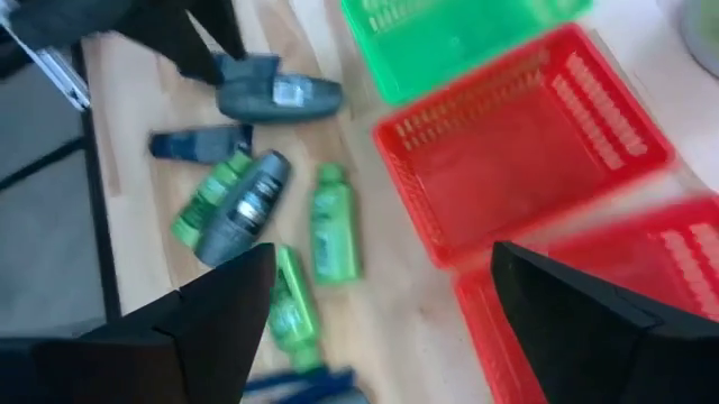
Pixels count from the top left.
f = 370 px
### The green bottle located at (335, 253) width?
around 1.4 inches

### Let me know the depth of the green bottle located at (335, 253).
around 11.2 inches

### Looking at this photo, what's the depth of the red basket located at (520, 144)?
around 11.2 inches

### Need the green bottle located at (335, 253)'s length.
around 3.8 inches

